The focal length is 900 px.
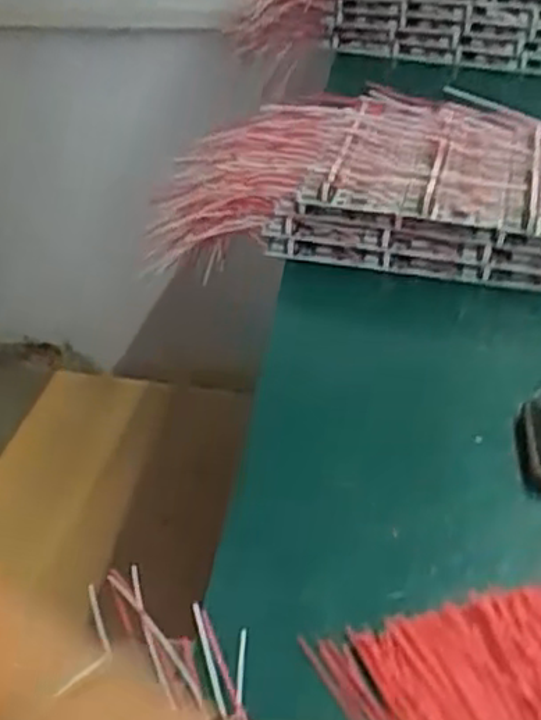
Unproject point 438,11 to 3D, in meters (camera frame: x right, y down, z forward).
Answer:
(0.184, -0.381, 1.072)

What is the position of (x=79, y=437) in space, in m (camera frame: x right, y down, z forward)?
(-0.202, 0.082, 0.946)

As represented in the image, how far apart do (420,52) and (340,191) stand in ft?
1.548

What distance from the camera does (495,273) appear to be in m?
0.698

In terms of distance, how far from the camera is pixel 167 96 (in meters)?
1.337

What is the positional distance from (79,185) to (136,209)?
106mm

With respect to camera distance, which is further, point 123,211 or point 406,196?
point 123,211

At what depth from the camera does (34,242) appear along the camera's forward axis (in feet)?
5.373

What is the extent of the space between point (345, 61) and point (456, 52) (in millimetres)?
132

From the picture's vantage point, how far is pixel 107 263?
1.615 m

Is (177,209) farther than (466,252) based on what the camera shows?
Yes

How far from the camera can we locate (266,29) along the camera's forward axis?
3.799ft

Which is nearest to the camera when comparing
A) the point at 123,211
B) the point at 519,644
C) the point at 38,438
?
the point at 519,644

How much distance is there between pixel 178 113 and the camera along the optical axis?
4.408 feet

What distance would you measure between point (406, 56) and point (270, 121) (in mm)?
328

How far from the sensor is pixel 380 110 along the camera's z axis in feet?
2.649

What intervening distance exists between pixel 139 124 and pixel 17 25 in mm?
224

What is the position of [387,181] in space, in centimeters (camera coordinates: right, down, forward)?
(8.7, -13.3, 71.4)

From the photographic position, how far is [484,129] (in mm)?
777

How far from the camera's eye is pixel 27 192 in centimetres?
157.7

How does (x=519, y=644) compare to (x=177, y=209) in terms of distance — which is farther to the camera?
(x=177, y=209)

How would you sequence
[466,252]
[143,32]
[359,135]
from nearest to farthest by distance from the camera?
[466,252], [359,135], [143,32]

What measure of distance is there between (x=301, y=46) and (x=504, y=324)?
61.7 centimetres
